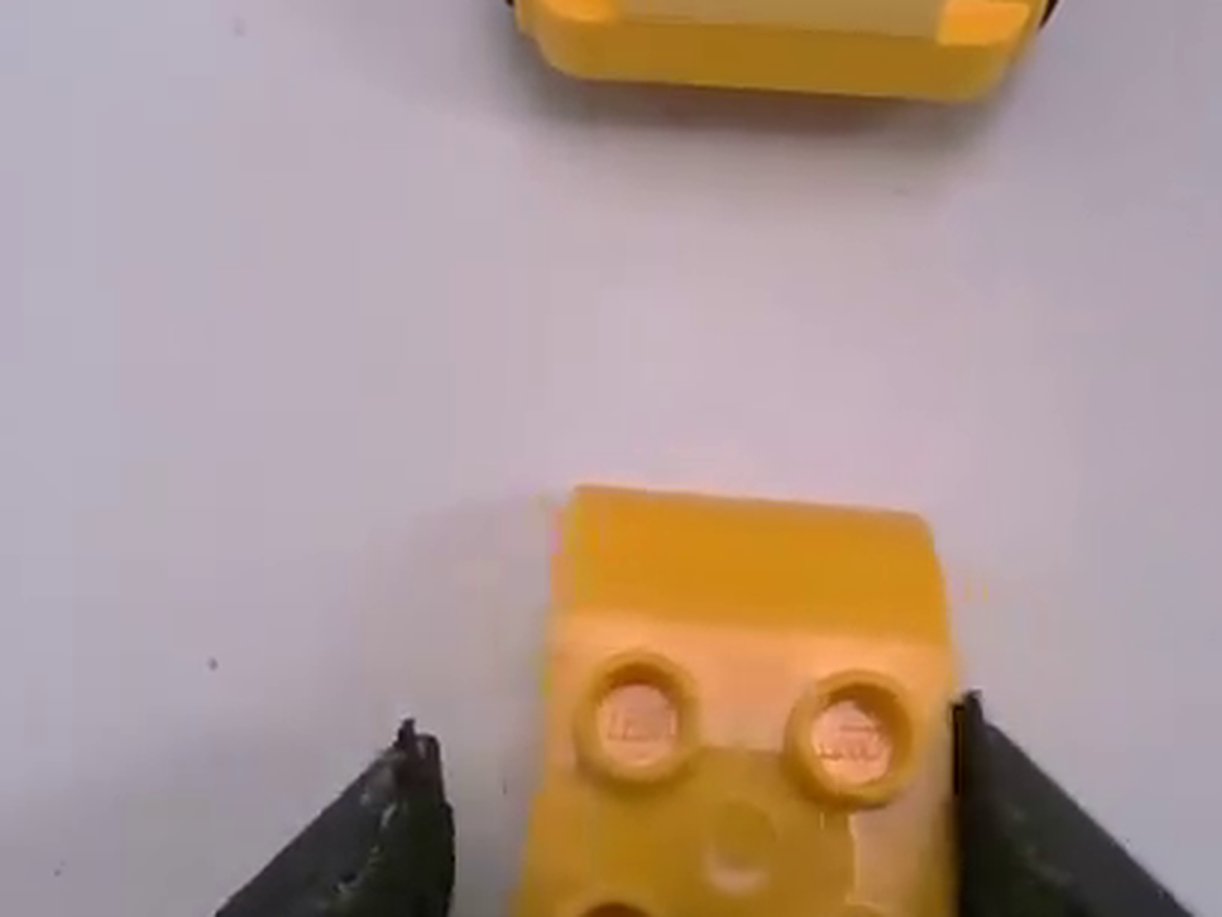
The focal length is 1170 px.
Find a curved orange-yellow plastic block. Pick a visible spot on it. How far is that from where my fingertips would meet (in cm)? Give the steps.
Where the fingertips would meet: at (678, 798), depth ≈ 9.5 cm
Curved orange-yellow plastic block: at (738, 873), depth ≈ 8.4 cm
Ahead = object depth - fingertip depth = 8.4 - 9.5 = -1.1 cm
Right of the fingertips ≈ 0.4 cm
Down from the fingertips ≈ 0.2 cm
Total distance = sqrt(ahead^2 + right^2 + down^2) = sqrt((-1.1)^2 + 0.4^2 + 0.2^2) = 1.2 cm
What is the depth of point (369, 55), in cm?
13.9
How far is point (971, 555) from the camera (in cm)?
11.6
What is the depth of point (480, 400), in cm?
12.1
